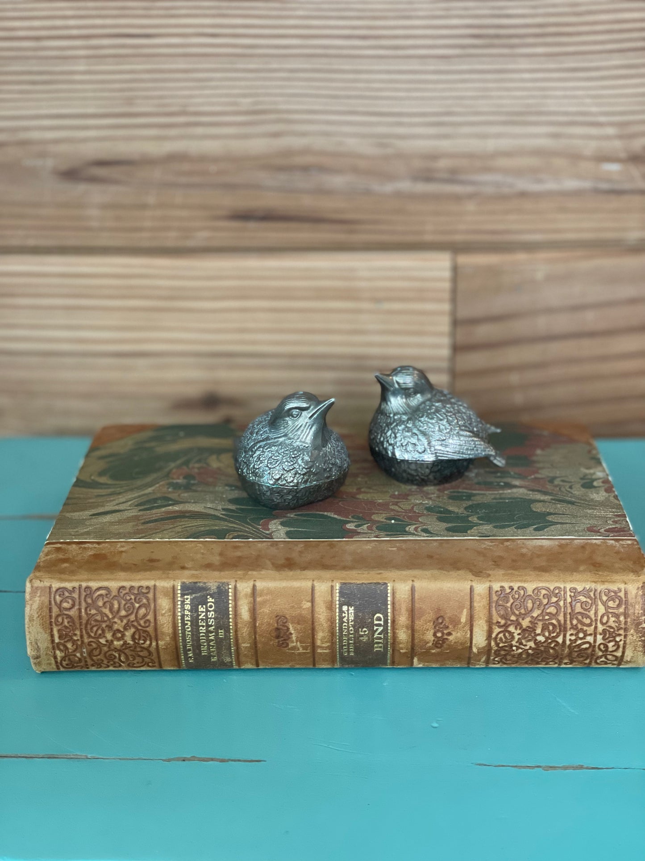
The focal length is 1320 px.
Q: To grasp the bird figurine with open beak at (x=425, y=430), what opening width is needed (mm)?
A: 35 mm
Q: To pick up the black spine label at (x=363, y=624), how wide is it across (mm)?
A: 17 mm
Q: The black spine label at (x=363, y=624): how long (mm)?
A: 26 mm
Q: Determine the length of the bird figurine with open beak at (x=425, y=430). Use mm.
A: 55 mm
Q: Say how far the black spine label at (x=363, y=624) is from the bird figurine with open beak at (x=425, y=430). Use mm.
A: 79 mm
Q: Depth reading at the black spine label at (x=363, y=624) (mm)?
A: 422 mm
